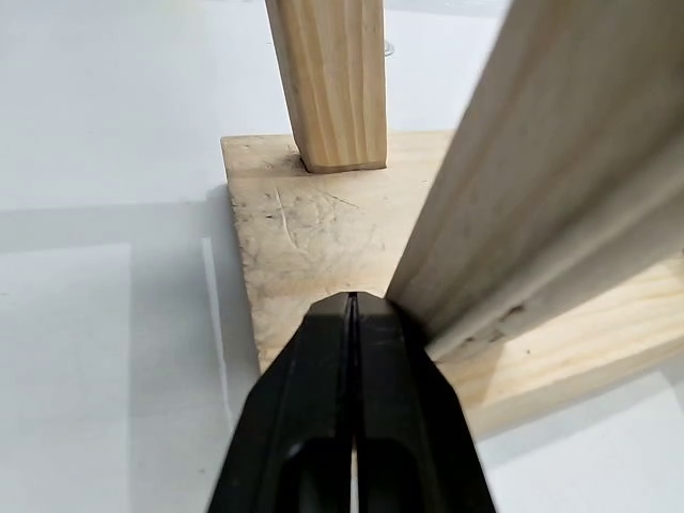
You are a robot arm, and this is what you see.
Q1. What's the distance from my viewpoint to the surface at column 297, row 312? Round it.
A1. roughly 4 in

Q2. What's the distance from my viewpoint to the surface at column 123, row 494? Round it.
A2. roughly 4 in

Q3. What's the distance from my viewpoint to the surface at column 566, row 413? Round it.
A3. roughly 5 in

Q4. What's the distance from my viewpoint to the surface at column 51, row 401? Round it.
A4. roughly 4 in

